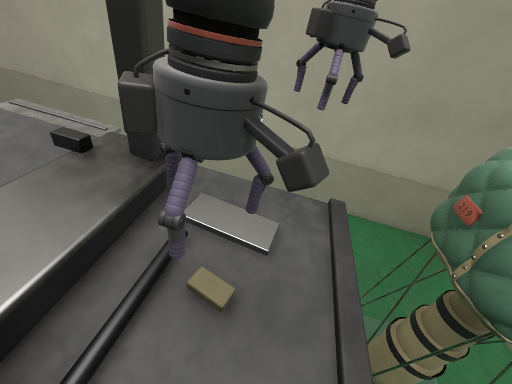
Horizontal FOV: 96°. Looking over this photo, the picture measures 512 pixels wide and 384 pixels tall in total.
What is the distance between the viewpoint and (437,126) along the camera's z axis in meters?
1.472

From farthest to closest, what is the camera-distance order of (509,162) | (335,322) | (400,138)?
1. (400,138)
2. (509,162)
3. (335,322)

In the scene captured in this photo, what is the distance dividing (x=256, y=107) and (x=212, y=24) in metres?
0.054

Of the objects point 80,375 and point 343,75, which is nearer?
point 80,375

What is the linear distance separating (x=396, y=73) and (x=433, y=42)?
0.205 metres

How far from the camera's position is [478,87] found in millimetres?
1315

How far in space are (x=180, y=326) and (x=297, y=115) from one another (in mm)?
1550

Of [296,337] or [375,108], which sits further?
[375,108]

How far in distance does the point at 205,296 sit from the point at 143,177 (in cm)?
24.3

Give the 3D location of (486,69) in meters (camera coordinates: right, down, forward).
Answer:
(1.260, -0.670, 1.264)

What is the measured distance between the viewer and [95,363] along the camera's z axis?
0.790 feet

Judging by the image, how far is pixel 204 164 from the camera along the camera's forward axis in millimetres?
2020

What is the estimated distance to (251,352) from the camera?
0.956 feet

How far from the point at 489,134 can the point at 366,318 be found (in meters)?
1.380

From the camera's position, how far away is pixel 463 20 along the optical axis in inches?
46.27

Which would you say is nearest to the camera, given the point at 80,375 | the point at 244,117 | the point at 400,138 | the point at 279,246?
the point at 244,117

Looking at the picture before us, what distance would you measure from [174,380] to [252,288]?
5.74 inches

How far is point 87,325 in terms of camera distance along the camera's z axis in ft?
0.921

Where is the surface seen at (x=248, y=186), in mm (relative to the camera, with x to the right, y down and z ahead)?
(-18, -13, 565)

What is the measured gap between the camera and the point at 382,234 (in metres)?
1.858

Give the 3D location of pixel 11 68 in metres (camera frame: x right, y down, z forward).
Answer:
(-2.013, -1.017, 1.903)

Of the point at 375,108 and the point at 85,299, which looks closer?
the point at 85,299

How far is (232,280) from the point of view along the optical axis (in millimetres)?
363
